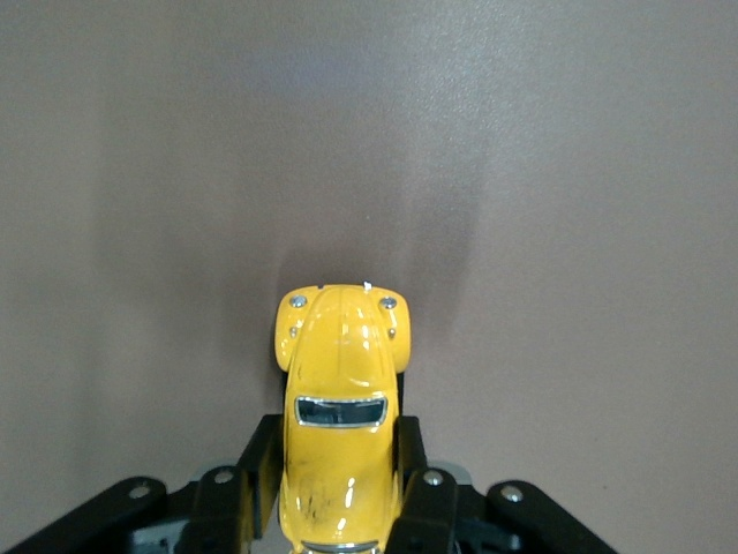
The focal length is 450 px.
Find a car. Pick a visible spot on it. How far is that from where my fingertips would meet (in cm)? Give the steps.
Where the fingertips would meet: at (342, 441), depth: about 16.4 cm
Car: at (340, 409), depth: about 13.8 cm
Forward = object depth - fingertip depth = 13.8 - 16.4 = -2.6 cm
Right of the fingertips: about 0.1 cm
Down from the fingertips: about -1.9 cm
Total distance = sqrt(forward^2 + right^2 + down^2) = sqrt((-2.6)^2 + 0.1^2 + (-1.9)^2) = 3.2 cm
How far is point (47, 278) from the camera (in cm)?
15.9
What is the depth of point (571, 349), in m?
0.174
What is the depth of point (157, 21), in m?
0.148
